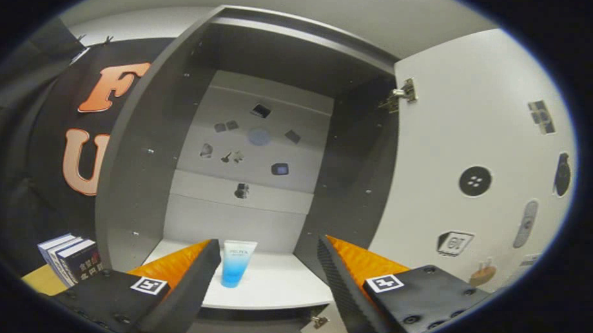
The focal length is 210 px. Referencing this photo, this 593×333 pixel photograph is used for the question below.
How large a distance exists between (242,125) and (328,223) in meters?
0.375

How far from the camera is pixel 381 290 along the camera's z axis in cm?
6.8

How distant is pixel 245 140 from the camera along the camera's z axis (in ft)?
1.848

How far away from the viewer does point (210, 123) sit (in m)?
0.529

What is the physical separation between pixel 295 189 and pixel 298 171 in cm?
6.3

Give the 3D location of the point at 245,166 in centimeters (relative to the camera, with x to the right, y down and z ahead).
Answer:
(-13.7, 0.0, 56.3)

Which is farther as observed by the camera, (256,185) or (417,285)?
(256,185)

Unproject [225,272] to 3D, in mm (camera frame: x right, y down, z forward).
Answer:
(-126, 225, 329)

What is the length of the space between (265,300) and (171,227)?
0.328 meters

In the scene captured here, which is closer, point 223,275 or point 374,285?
point 374,285

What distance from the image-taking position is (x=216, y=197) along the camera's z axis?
52.4cm

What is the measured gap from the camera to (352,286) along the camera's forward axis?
0.264 feet

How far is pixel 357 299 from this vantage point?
7.0 centimetres

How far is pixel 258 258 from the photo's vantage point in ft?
1.722

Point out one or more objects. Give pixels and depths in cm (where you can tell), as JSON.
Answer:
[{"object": "yellow table", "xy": [38, 282]}, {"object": "small blue tube", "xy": [237, 263], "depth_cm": 32.3}, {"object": "cabinet", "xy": [145, 142]}, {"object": "smooth white shelf", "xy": [271, 287], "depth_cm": 38.4}, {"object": "white door", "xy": [472, 142]}]

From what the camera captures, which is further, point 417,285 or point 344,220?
point 344,220

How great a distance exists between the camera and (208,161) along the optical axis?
52.6 centimetres

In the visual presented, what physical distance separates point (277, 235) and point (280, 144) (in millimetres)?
302
